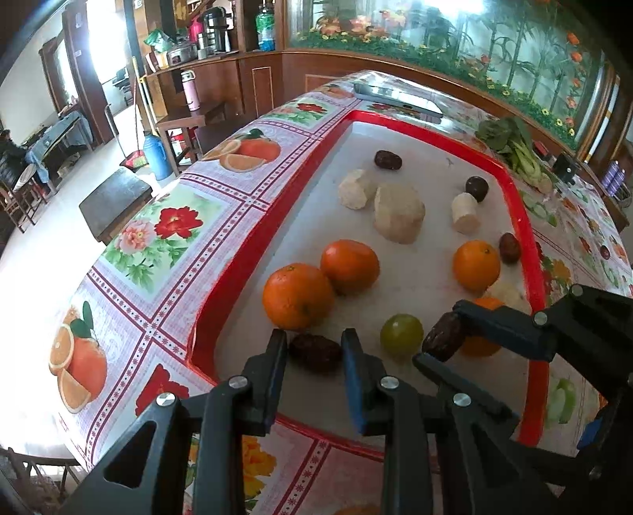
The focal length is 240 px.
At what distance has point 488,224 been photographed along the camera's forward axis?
0.19m

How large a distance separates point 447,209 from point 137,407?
0.920 ft

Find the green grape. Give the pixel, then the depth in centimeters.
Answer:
[401,333], 11.2 centimeters

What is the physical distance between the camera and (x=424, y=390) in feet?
0.38

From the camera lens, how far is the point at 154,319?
0.426ft

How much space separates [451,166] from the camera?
23.4 cm

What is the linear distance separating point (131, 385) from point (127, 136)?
2.48 metres

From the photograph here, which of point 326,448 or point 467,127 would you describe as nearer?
point 326,448

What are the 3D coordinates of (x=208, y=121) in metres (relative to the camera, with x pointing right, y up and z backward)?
(-0.546, 0.793, -1.006)

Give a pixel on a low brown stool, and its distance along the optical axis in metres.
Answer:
[114,198], 0.613 metres

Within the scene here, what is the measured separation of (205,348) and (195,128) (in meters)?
1.32

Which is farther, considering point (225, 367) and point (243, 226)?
point (243, 226)

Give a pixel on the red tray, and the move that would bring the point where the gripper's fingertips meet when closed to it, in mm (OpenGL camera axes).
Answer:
(253, 246), offset (-35, 50, -8)

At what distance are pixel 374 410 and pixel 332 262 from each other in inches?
3.12

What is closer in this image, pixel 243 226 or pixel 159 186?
pixel 243 226

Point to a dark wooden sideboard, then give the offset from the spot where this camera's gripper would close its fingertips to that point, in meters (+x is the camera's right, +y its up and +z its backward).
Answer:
[237, 75], offset (-0.409, 1.098, -0.813)

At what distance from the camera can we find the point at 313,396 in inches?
4.51

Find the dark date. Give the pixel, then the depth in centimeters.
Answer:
(315, 353), 11.4 centimeters

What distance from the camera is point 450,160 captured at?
0.23 m

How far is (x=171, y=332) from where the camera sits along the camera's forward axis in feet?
0.42

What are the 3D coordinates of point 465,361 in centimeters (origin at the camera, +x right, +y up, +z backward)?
(9.5, -5.5, -12.3)

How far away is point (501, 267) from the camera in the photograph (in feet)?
0.53
